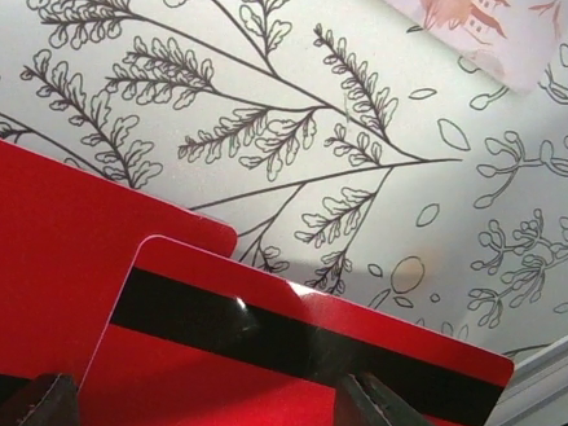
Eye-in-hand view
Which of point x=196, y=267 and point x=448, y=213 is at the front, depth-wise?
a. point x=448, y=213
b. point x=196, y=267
b.
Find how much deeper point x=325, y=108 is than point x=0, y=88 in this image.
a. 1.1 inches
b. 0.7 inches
a.
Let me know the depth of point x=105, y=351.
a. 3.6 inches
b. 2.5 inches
a.
